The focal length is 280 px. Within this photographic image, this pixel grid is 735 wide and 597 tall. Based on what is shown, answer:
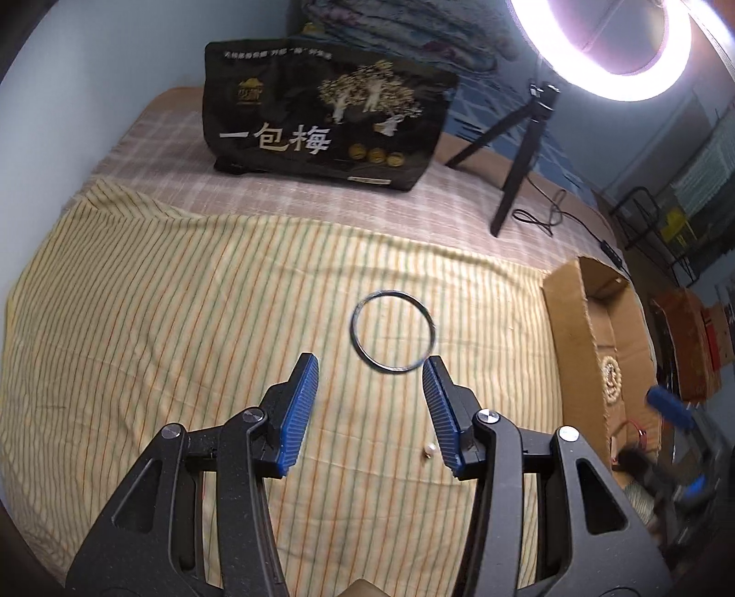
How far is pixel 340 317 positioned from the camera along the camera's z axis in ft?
0.723

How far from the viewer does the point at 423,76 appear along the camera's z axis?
19.8 cm

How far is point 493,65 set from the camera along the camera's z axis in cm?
69.9

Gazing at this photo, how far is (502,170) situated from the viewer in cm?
41.9

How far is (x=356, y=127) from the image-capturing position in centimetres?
24.2

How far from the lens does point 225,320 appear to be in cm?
19.2

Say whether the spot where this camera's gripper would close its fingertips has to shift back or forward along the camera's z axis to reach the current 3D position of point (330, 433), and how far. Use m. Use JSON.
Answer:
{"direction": "forward", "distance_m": 0.047}

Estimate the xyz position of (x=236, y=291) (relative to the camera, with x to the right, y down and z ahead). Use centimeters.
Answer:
(-10.3, 0.1, 20.5)

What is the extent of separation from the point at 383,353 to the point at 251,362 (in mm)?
99

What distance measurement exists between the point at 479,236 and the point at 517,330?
12.0 cm

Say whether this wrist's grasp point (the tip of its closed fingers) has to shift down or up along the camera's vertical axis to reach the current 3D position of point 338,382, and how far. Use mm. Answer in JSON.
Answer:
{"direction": "down", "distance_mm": 32}

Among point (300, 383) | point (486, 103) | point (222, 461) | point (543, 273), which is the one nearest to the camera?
point (222, 461)

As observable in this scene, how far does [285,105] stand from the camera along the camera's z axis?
0.214 m

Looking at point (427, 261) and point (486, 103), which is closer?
point (427, 261)

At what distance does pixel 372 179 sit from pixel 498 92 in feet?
3.276

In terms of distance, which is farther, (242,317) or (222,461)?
(242,317)

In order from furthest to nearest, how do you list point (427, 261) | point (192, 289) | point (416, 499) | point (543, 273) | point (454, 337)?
point (543, 273), point (427, 261), point (454, 337), point (192, 289), point (416, 499)

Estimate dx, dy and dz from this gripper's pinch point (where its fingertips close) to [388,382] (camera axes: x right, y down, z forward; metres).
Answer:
(0.016, 0.035, 0.075)

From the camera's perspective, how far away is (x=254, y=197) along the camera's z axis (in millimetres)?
255

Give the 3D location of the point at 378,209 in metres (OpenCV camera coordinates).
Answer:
(0.011, -0.084, 0.290)

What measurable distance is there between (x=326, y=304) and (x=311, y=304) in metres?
0.012

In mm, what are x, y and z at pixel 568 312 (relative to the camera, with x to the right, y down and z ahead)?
(210, 24, 242)

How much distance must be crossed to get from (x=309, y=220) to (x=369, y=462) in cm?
20.9

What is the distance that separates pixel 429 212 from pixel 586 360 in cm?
23.2

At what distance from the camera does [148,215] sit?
0.208 meters

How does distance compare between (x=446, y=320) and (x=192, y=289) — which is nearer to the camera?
(x=192, y=289)

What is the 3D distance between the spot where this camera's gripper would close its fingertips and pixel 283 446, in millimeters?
68
